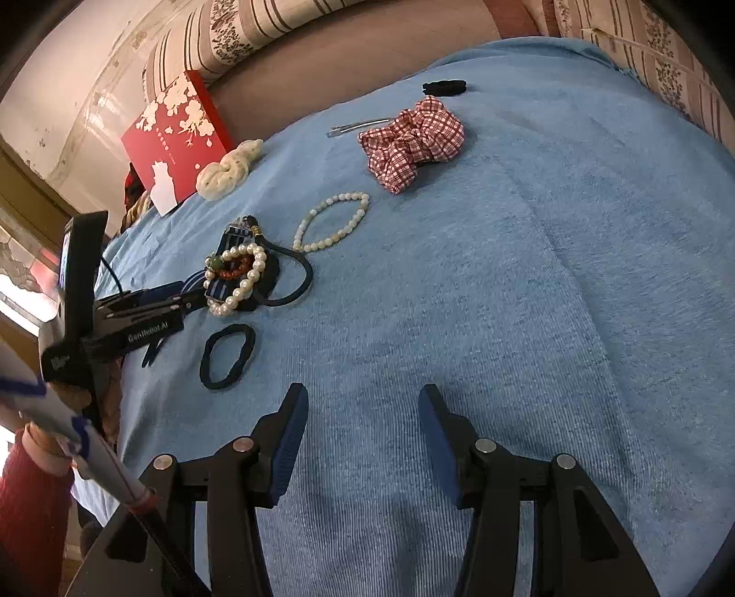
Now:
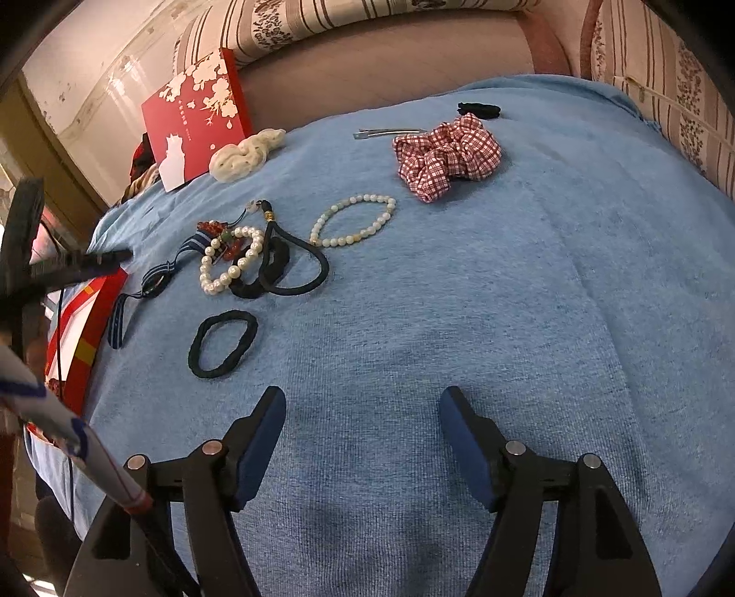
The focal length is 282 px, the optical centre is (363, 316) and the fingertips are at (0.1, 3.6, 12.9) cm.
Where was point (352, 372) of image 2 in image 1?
[337, 367]
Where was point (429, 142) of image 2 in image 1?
[392, 132]
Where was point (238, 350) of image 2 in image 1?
[240, 359]
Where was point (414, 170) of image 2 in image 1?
[380, 163]
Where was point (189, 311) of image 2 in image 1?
[195, 329]
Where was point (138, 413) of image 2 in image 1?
[163, 429]
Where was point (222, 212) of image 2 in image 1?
[213, 231]
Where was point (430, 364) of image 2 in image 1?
[407, 352]
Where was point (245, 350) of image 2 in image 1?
[247, 359]
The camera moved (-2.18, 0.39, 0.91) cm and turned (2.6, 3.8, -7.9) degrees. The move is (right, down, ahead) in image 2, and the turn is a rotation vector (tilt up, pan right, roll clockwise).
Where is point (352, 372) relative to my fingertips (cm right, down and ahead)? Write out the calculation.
Same point in image 1: (337, 367)
Lens distortion: small
With the camera's turn undone = (337, 367) rotated by (-2.6, -3.8, 7.9) degrees = (310, 375)
Shift in x = 310 − 352 = -42 px
Pixels from centre = 310 − 363 = -53 px
Depth = (focal length × move right − pixels from centre × move ahead) ÷ shift = (282 × (-2.18) − (-53) × 0.91) ÷ (-42) = (-614.76 − (-48.23)) ÷ (-42) = -566.53 ÷ (-42) = 13.5 cm
Right of the camera = (x − centre x) × depth ÷ focal length = (352 − 363) × 13.5 ÷ 282 = -0.5 cm
Down from the camera = (y − centre y) × depth ÷ focal length = (372 − 316) × 13.5 ÷ 282 = 2.7 cm
From the fingertips = (right, down, depth) − fingertips = (-0.5, 2.7, 13.5) − (0.1, 3.6, 12.9) = (-0.6, -0.9, 0.6) cm
Is that point where the fingertips would close? maybe
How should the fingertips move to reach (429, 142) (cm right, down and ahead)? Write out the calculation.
Same point in image 1: (392, 132)
Lens distortion: too large to triangulate
Estimated depth ≈ 18.5 cm
Right of the camera ≈ 5.2 cm
Down from the camera ≈ -13.5 cm
From the fingertips = (right, down, depth) − fingertips = (5.2, -13.5, 18.5) − (0.1, 3.6, 12.9) = (5.1, -17.1, 5.6) cm
Is that point where the fingertips would close? no
